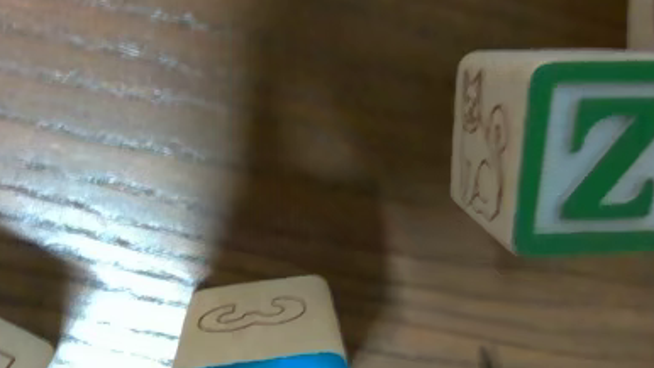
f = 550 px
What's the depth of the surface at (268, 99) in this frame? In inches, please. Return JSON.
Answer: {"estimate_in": 4.1}
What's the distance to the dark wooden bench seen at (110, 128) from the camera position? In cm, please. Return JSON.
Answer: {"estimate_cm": 10.3}
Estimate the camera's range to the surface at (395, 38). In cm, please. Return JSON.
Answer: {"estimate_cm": 10.5}
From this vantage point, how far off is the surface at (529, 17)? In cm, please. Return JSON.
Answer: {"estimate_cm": 10.6}
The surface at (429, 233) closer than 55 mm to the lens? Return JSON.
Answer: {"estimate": false}
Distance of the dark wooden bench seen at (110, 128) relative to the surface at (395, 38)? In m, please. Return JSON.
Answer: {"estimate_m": 0.056}
